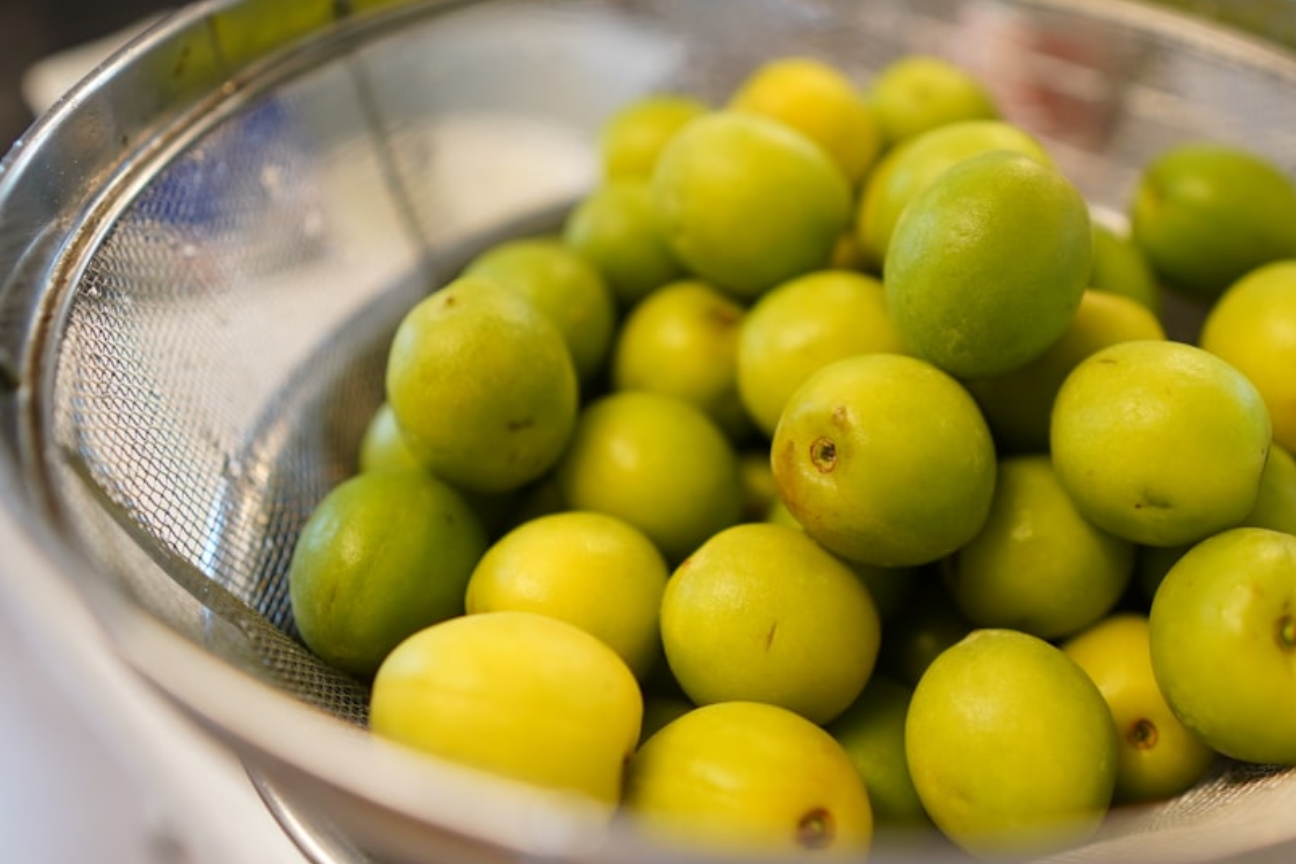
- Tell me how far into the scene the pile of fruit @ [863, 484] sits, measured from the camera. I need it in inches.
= 10.4
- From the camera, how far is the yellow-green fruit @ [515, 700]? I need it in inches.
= 9.4
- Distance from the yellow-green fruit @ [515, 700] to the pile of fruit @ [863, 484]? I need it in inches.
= 2.6
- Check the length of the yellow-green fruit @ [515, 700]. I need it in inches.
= 1.6
